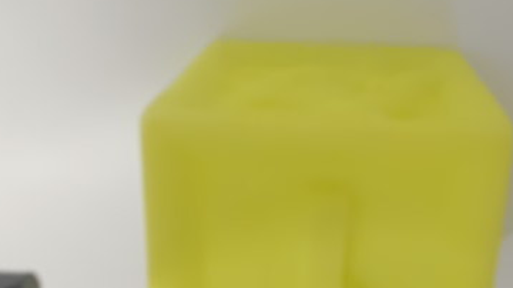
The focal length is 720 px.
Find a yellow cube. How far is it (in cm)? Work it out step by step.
Location: (328, 178)
Endpoints: (148, 230), (497, 244)
Span in the image = √((497 − 148)² + (244 − 230)²) = 349 px
True span ≈ 5.0 cm
Distance from the camera = focal length × true span ÷ span in the image = 720 × 5.0 ÷ 349 = 10.3 cm
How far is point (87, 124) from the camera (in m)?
0.154
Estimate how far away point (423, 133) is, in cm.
10.0
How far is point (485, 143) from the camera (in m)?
0.100
